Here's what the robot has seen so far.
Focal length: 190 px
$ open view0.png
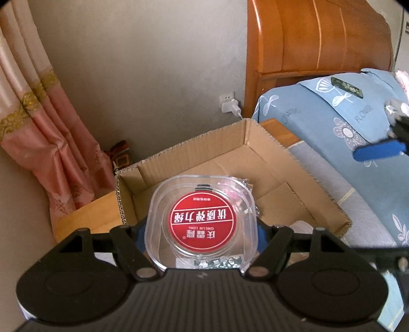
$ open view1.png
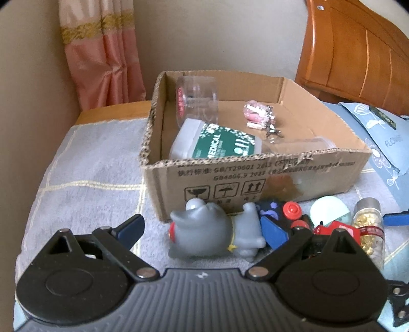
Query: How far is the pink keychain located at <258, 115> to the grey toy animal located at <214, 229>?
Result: 20.5 cm
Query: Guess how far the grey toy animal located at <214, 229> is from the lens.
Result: 12.8 cm
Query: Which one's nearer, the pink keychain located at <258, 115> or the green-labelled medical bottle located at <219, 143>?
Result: The green-labelled medical bottle
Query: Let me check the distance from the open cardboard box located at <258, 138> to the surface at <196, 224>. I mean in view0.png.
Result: 25.0 cm
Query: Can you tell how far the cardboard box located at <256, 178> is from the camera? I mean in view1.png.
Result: 15.1 cm
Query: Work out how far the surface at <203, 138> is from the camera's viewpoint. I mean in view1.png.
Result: 18.0 cm
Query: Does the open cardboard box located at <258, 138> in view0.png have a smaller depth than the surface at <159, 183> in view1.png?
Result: No
